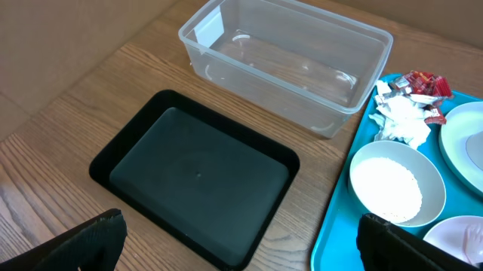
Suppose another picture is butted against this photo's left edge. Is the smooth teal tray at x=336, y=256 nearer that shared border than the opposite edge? no
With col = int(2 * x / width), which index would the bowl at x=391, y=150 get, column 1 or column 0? column 1
